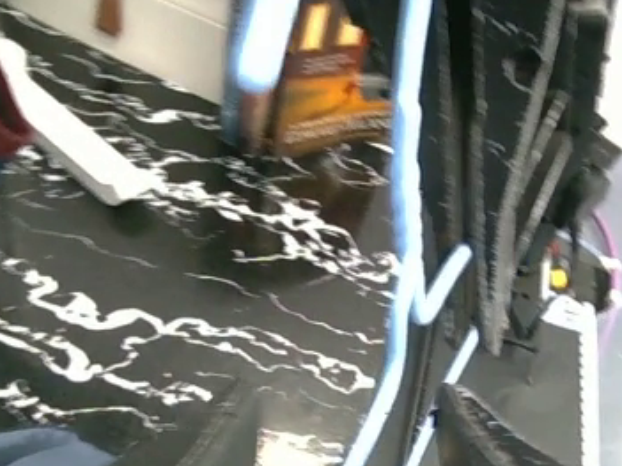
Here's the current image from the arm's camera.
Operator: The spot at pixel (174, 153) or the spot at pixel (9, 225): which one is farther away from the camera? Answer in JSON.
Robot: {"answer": "spot at pixel (174, 153)"}
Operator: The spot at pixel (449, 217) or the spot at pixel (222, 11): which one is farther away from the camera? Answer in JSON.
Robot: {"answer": "spot at pixel (222, 11)"}
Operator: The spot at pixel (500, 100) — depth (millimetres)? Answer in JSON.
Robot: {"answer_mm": 168}
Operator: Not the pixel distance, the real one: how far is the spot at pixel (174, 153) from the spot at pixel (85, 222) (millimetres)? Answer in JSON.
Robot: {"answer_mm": 106}
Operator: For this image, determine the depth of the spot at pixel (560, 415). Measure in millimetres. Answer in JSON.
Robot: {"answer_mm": 468}
